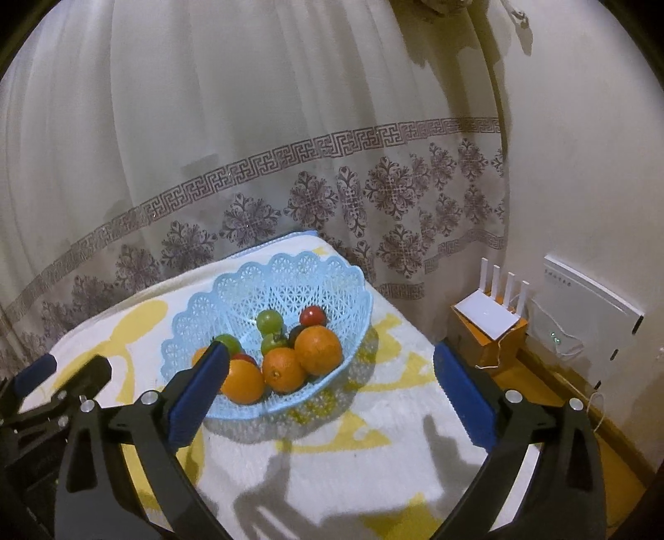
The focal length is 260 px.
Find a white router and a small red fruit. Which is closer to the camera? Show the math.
White router: pixel (494, 317), depth ≈ 74.3 cm
Small red fruit: pixel (312, 315), depth ≈ 25.5 cm
Compare the depths: 25.5 < 74.3
Closer to the camera: small red fruit
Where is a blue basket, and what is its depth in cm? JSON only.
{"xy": [289, 283], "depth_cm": 31.2}
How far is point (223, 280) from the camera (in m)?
0.303
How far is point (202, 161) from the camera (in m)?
0.453
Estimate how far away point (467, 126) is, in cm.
61.3
